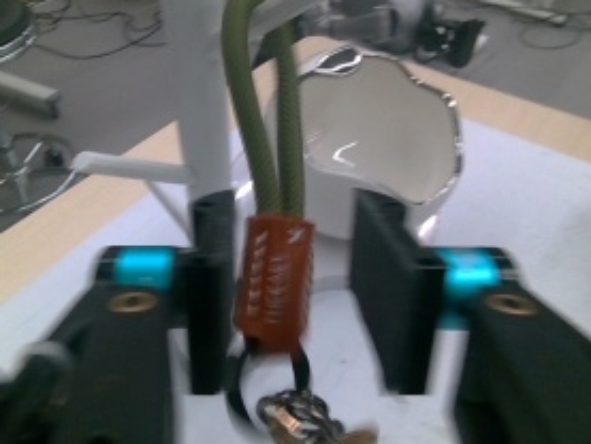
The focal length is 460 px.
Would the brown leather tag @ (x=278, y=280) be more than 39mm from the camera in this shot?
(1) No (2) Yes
2
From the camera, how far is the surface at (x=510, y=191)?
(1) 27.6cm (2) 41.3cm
2
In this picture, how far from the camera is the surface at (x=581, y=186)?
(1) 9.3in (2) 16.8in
2
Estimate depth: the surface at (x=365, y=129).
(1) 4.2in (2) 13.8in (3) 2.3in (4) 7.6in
2
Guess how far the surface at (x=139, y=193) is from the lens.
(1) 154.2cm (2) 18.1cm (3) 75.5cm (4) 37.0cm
4
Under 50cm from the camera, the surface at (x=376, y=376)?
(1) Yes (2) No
1
